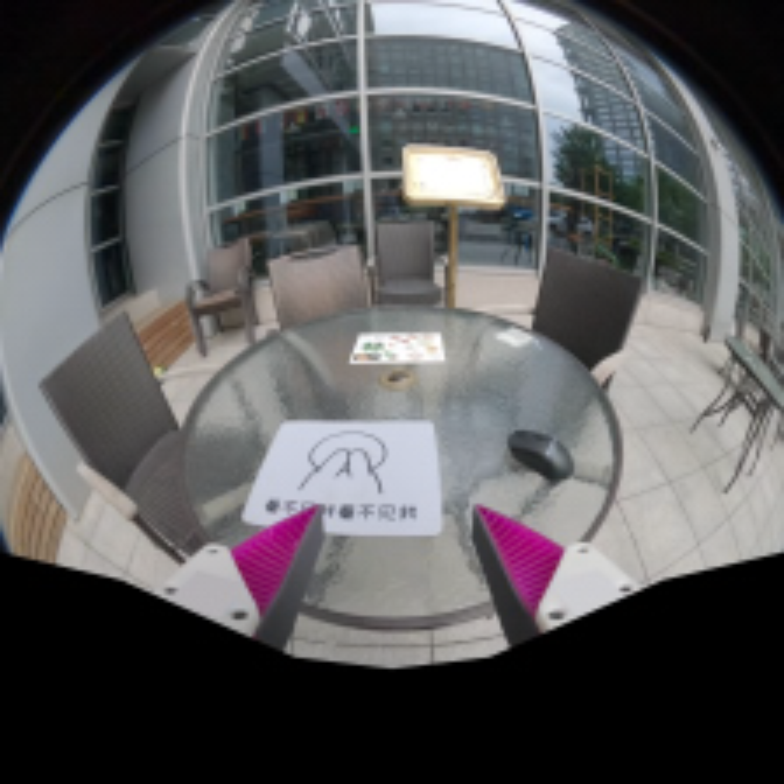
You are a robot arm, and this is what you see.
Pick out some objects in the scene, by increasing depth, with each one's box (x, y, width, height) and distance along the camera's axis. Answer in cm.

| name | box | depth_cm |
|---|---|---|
| black computer mouse | [508, 430, 66, 53] | 38.9 |
| small white card | [242, 420, 199, 116] | 42.2 |
| black metal table | [186, 308, 437, 322] | 62.5 |
| small white card | [350, 332, 94, 32] | 75.9 |
| gold sign stand | [402, 144, 102, 164] | 105.8 |
| brown wicker chair | [532, 248, 108, 137] | 110.9 |
| brown wicker chair | [270, 245, 98, 84] | 149.6 |
| wooden bench | [136, 301, 56, 67] | 244.3 |
| brown wicker chair | [374, 220, 67, 84] | 254.8 |
| brown wicker chair | [186, 238, 73, 119] | 270.9 |

